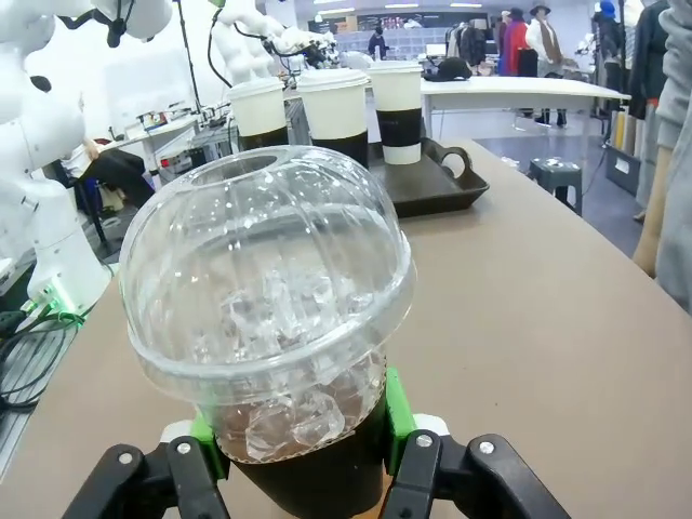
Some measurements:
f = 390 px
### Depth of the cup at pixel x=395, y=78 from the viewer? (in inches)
21.5in or so.

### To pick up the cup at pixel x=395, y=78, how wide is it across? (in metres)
About 0.071m, judging by the image.

